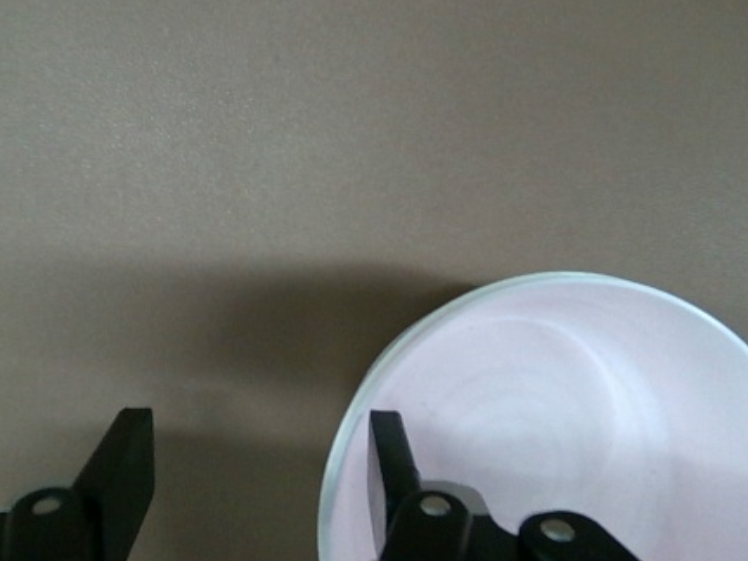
<question>How much reach is still needed along the approach axis to get level with the pink bowl at <610, 440>? (Unit: centimeters) No need to be exact.</question>
<answer>About 3 centimeters.</answer>
<question>hmm, the pink bowl at <610, 440>... left of my hand or right?</question>
<answer>Right.</answer>
